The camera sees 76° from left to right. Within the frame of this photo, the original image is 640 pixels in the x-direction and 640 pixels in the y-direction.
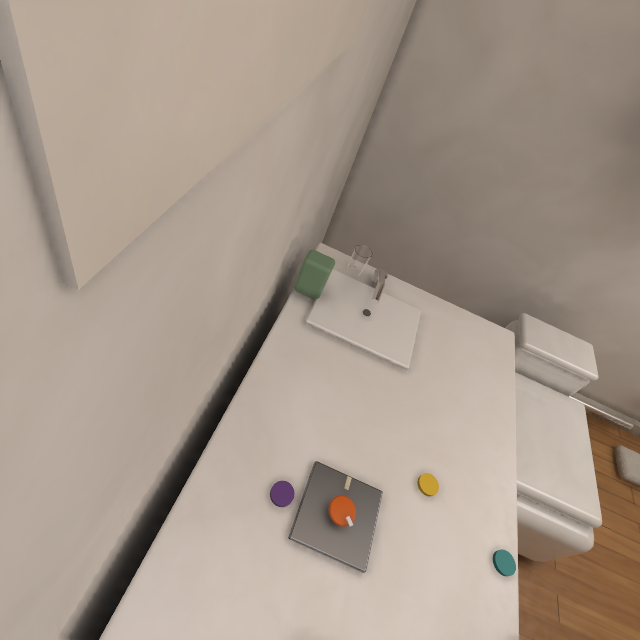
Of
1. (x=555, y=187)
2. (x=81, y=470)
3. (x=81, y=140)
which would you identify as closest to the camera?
(x=81, y=140)

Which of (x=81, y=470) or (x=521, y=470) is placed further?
(x=521, y=470)

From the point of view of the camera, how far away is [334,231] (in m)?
2.158

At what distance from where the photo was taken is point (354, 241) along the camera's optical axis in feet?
7.095

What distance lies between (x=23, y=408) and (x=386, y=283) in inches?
44.35

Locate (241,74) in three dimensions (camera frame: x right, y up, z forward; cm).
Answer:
(-6.2, 19.3, 32.0)

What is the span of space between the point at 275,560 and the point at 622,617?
1.905 m

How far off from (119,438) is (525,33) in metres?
1.695

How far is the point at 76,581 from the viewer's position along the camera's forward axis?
21.52 inches

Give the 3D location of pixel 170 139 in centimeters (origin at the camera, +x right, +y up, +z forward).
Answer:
(-9.7, 11.7, 26.2)

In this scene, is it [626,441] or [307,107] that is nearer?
[307,107]

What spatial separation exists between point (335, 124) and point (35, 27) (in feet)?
2.815

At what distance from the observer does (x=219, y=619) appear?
0.665 metres

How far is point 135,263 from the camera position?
312 millimetres

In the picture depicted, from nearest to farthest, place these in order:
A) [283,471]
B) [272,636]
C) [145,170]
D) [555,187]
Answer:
[145,170] → [272,636] → [283,471] → [555,187]

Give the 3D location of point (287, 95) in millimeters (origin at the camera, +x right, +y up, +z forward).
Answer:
(-36, 252, 455)

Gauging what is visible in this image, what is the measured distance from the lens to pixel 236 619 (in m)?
0.671

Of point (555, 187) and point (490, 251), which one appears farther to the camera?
point (490, 251)

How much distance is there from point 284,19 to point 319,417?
0.763 metres

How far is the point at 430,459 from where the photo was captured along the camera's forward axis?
957mm

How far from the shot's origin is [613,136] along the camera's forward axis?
1.488 m

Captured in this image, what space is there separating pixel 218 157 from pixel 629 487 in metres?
2.747

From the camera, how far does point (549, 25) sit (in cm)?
133.3
